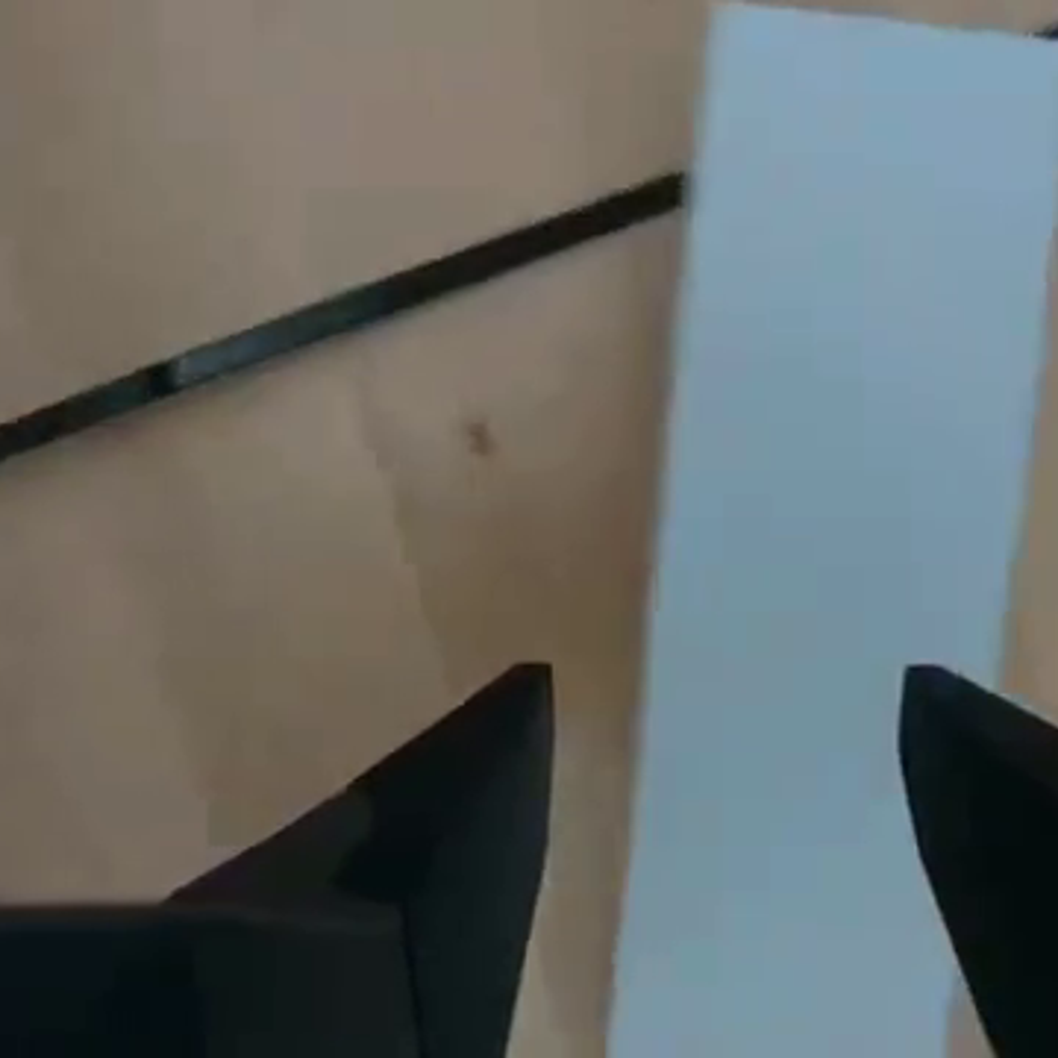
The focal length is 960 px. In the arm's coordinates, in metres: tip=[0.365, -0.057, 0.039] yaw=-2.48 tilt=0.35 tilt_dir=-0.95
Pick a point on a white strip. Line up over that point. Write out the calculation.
White strip: pixel (886, 130)
Where the gripper would land: (713, 652)
Error right in the picture ≈ 0.024 m
Error up in the picture ≈ 0.074 m
Picture right, in the arm's axes = (cos(yaw), sin(yaw)) = (cos(-2.48), sin(-2.48)) = (-0.789, -0.614)
Picture up, in the arm's axes = (-sin(yaw), cos(yaw)) = (0.614, -0.789)
Move = error right * picture right + error up * picture up = 0.024 * (-0.789, -0.614) + 0.074 * (0.614, -0.789) = (0.026, -0.073) m
New position = tip + move = (0.365, -0.057) + (0.026, -0.073) = (0.391, -0.130) m
Distance to move = sqrt(0.026^2 + (-0.073)^2) = 0.077 m
Lined up already (within 0.02 m)? 0.077 >= 0.02, so no
